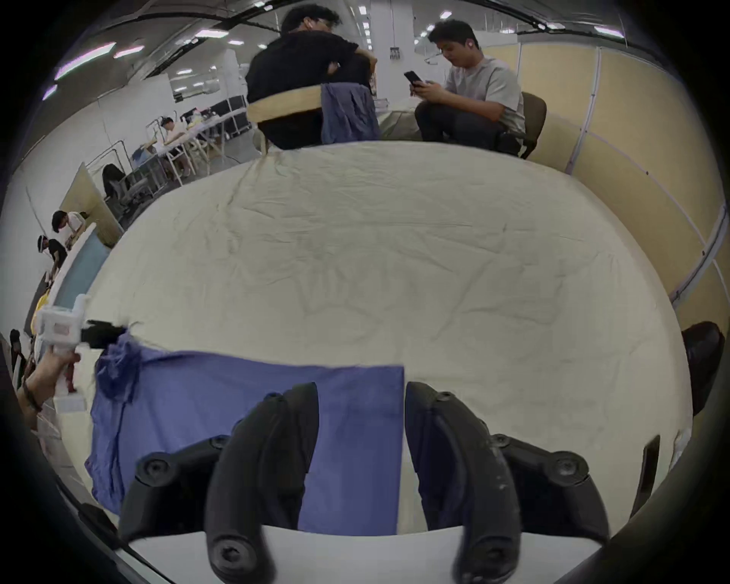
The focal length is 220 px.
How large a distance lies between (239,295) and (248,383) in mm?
127

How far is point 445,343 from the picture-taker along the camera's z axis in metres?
0.209

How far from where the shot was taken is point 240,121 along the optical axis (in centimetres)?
412.3

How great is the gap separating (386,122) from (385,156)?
3.746 ft

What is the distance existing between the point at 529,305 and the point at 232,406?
36.5 centimetres

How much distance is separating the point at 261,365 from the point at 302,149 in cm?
72.8

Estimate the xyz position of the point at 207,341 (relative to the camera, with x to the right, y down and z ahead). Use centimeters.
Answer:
(-20.5, 6.3, 22.6)

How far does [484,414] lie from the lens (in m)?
0.161

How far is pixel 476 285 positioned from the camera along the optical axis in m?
0.247

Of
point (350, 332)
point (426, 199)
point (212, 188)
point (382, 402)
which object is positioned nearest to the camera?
point (382, 402)

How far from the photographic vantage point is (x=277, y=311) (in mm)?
246

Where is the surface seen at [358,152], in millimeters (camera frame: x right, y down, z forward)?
(-21, -410, 548)

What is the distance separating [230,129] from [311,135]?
5.947 meters

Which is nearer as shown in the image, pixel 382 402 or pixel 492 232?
pixel 382 402

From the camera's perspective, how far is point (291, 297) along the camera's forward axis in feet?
0.843

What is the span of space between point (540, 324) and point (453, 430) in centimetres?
23.2

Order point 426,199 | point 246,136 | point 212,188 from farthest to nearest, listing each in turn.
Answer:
point 246,136 > point 212,188 > point 426,199

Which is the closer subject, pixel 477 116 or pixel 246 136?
pixel 477 116

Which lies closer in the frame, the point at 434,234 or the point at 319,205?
the point at 434,234

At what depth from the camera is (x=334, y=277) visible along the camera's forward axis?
0.270 metres

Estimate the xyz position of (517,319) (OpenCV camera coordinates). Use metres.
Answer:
(0.180, 0.032, 0.214)

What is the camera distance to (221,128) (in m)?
3.611

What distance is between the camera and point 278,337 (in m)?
0.226
